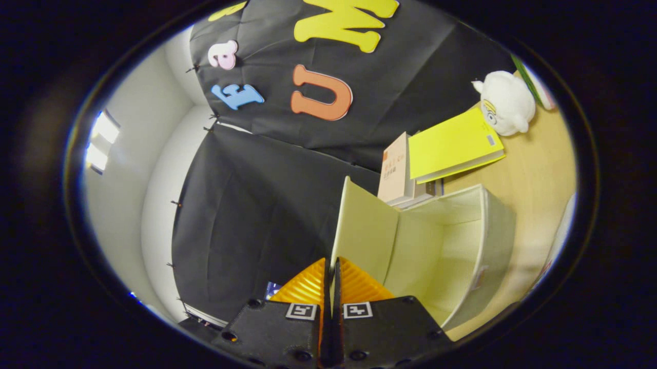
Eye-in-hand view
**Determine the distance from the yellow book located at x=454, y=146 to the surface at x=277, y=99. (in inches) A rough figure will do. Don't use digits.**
Thirty inches.

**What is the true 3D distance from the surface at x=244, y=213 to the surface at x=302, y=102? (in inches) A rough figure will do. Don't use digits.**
Twenty-nine inches.

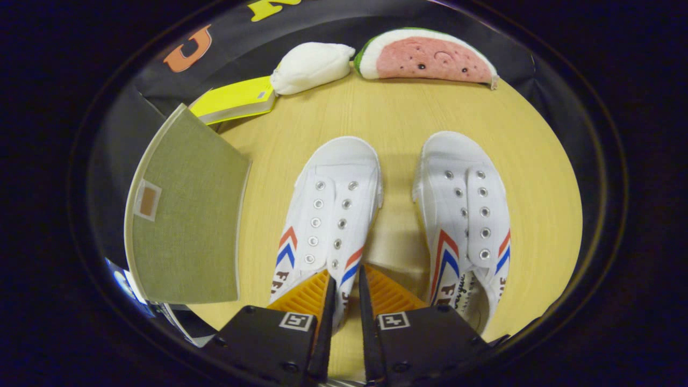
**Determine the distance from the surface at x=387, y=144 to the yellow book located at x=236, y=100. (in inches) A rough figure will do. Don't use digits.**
Fourteen inches.

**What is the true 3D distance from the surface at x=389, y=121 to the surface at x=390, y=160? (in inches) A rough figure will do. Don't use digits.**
Three inches.

